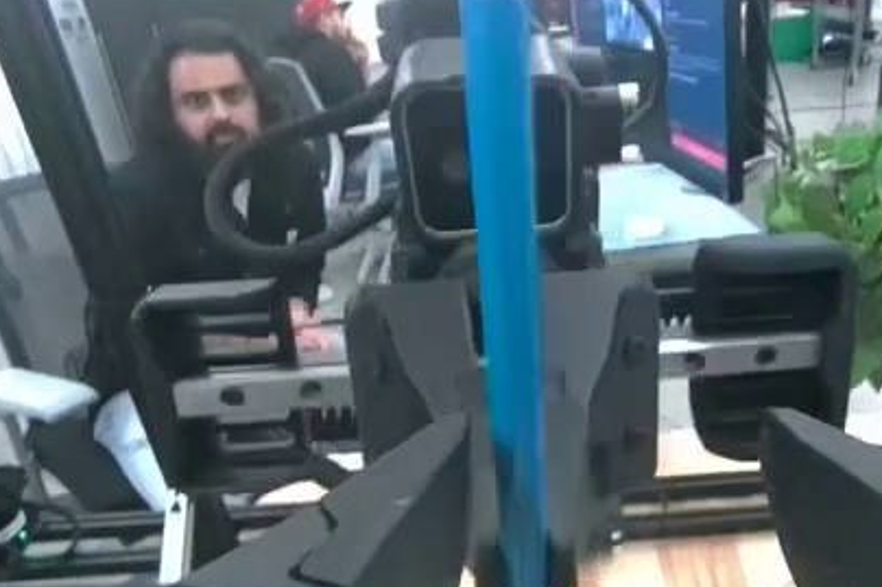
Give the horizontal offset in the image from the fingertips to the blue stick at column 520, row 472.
left by 1.5 centimetres
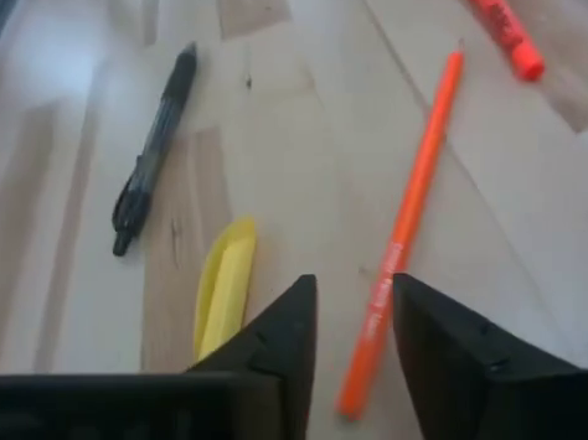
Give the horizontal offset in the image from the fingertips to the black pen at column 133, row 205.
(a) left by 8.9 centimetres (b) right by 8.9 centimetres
(a) left by 8.9 centimetres
